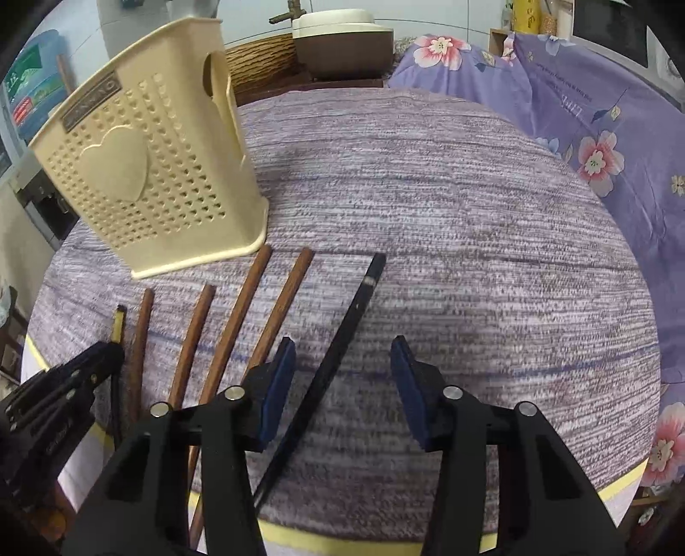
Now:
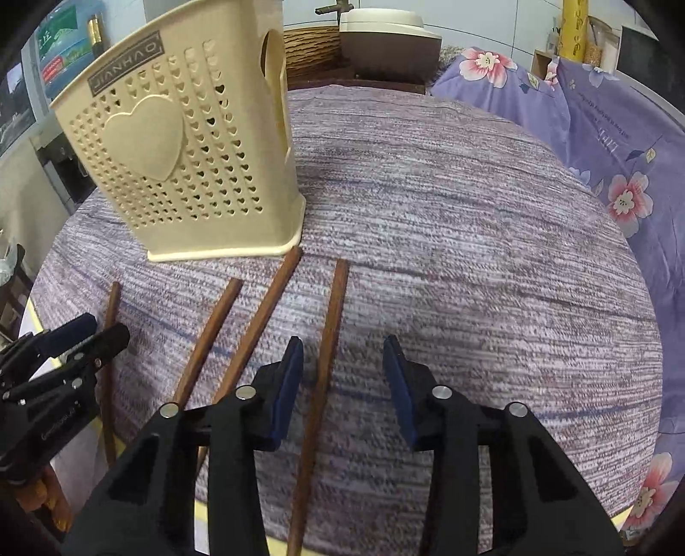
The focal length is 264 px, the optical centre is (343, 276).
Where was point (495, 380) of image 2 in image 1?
[464, 342]
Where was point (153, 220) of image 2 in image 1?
[132, 239]
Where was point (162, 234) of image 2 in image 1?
[141, 250]
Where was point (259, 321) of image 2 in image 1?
[236, 317]
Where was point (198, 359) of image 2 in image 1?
[186, 359]
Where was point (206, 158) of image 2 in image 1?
[169, 175]
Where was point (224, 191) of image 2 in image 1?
[189, 203]
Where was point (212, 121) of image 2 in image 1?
[169, 141]
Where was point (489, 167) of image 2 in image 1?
[444, 146]
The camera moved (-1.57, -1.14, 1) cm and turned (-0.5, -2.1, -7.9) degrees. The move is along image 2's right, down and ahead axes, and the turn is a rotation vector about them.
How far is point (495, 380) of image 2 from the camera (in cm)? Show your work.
Same point in image 1: (464, 342)
Lens distortion: too large to triangulate
Depth by eye ≈ 11.1 cm
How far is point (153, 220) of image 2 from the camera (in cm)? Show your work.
Same point in image 1: (132, 239)
Lens distortion: too large to triangulate
Depth by eye ≈ 14.3 cm
